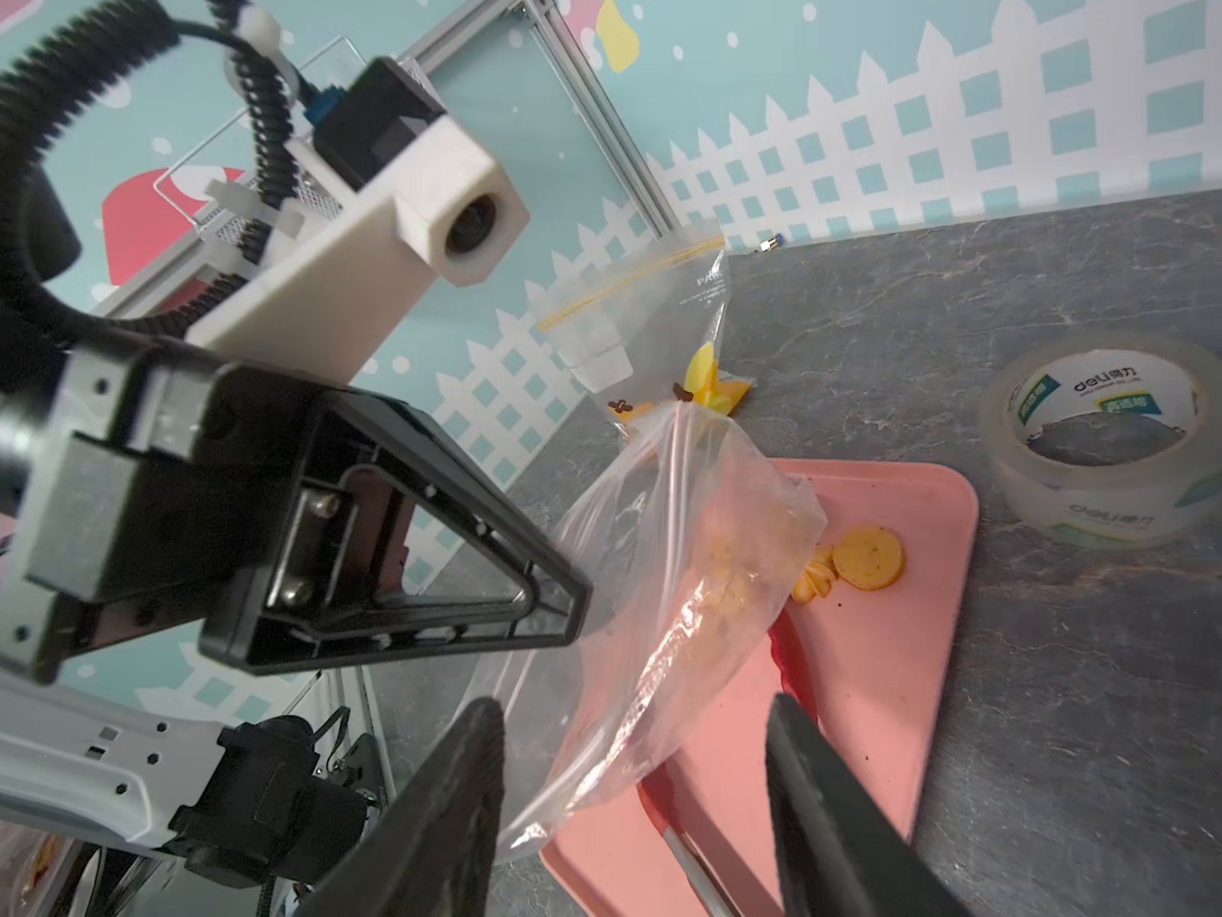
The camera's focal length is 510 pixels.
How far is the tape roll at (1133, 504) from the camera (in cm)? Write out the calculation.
Actual span ≈ 10.8 cm
Opposite edges: (1103, 547), (1115, 332)
Span in the image = √((1115 - 1103)² + (547 - 332)²) = 215 px
Distance from the camera = focal length · actual span / span in the image = 510 · 10.8 / 215 = 25.6 cm
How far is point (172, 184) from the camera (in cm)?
54.8
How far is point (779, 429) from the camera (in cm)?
46.4
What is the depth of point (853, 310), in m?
0.506
